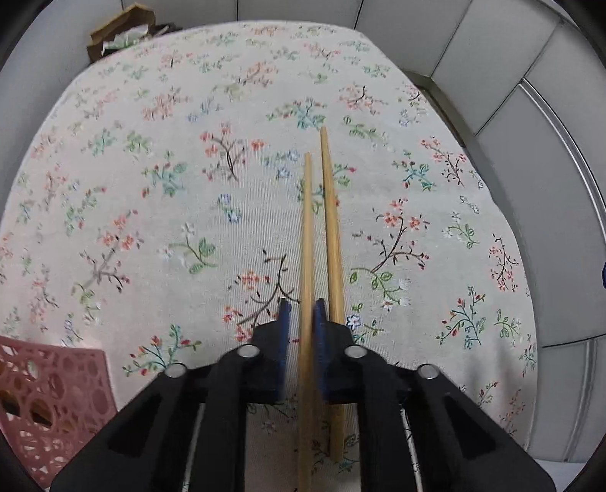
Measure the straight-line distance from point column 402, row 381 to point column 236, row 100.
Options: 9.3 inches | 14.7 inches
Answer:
9.3 inches
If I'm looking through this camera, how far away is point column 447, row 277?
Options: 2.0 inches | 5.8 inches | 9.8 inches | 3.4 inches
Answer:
5.8 inches
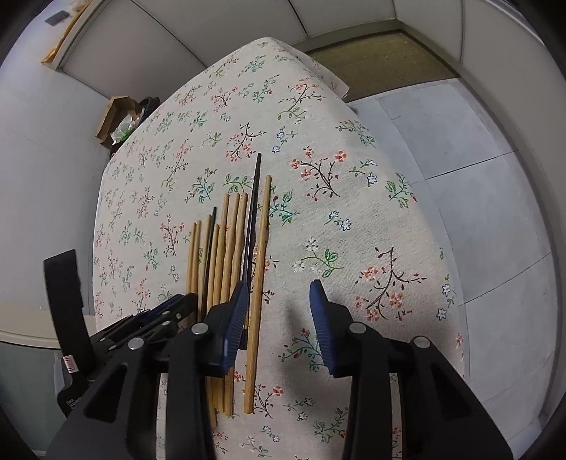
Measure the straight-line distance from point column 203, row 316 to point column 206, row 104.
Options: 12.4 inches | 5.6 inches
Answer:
12.4 inches
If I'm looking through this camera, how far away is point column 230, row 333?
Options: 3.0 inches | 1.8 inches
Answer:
3.0 inches
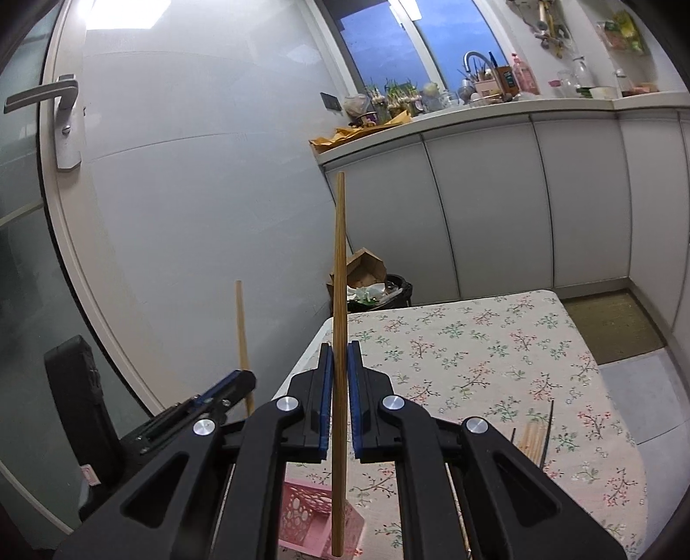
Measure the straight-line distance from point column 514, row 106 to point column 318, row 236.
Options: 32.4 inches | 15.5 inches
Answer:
32.4 inches
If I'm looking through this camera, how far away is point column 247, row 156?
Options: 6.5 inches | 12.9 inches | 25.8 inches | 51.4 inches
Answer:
25.8 inches
